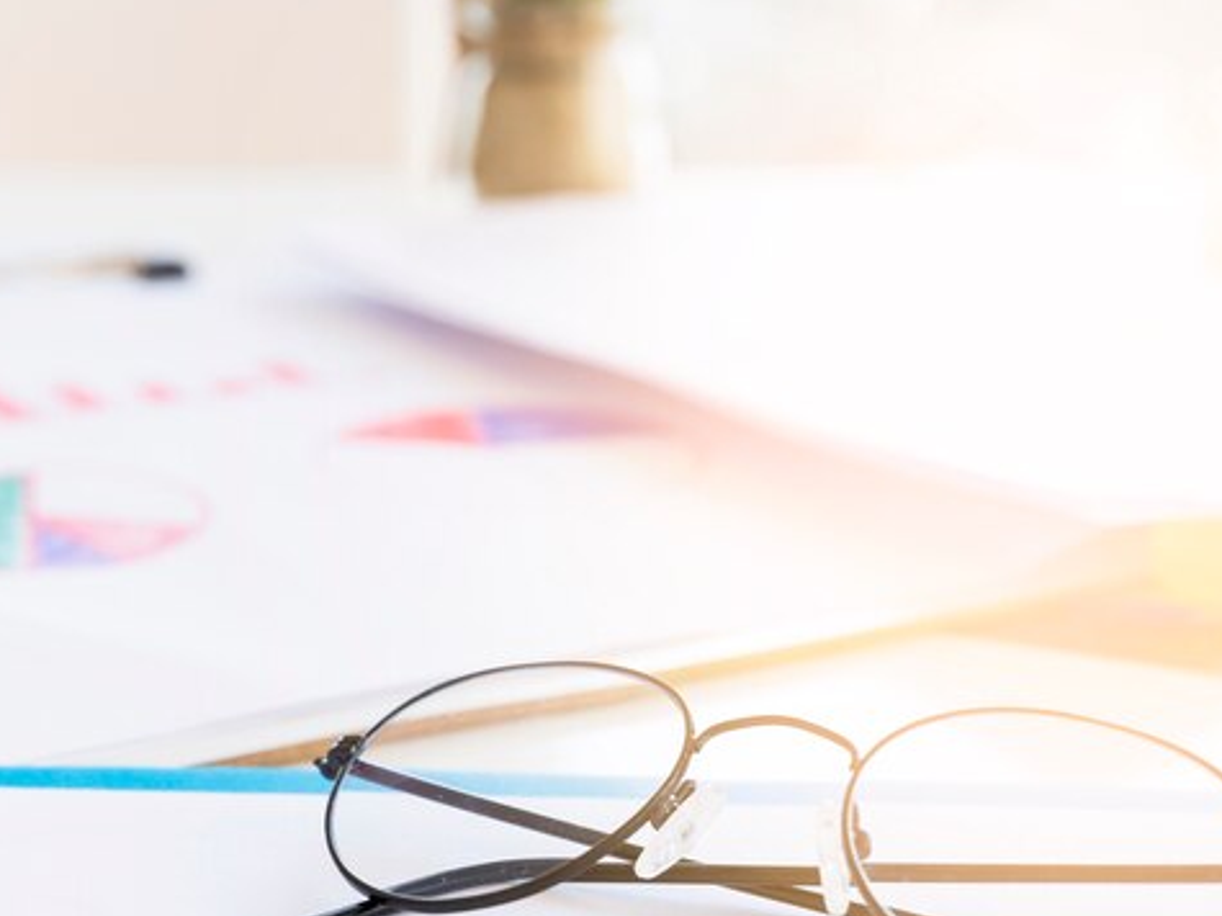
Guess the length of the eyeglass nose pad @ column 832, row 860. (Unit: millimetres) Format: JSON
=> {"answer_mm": 14}
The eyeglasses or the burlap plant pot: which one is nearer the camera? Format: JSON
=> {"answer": "eyeglasses"}
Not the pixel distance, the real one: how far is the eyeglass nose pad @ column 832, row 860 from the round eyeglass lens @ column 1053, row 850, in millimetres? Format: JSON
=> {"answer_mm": 31}
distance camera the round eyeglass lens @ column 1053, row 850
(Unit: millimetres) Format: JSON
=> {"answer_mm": 324}
